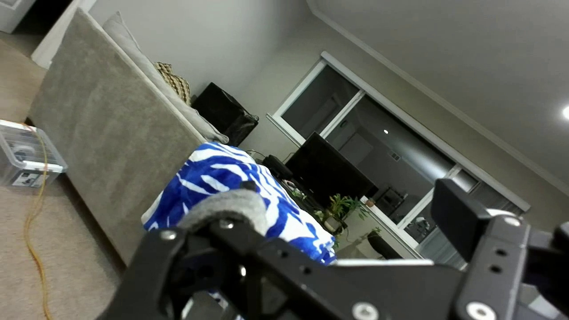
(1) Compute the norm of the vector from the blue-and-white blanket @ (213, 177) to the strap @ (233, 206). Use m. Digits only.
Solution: 1.03
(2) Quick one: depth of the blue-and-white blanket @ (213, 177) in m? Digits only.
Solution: 1.13
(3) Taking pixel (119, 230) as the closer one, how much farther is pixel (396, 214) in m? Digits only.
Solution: 2.64
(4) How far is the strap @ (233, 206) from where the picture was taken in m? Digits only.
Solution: 0.13
